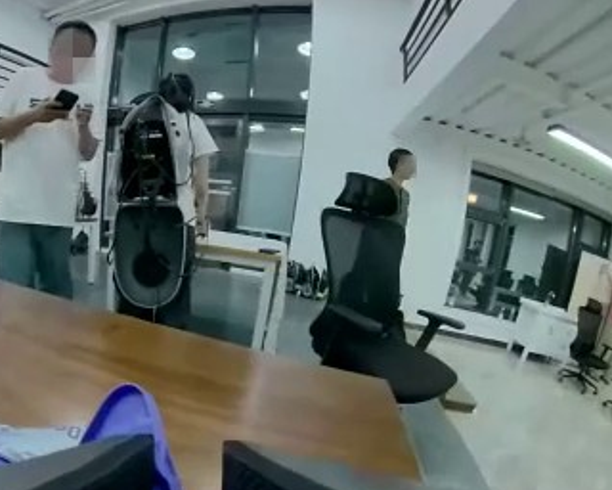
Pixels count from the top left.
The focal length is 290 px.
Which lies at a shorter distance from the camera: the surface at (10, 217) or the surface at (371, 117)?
the surface at (10, 217)
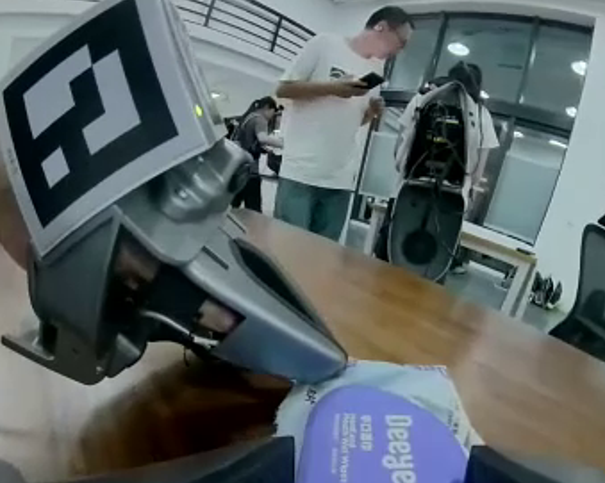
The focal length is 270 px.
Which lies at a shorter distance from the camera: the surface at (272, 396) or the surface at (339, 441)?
the surface at (339, 441)
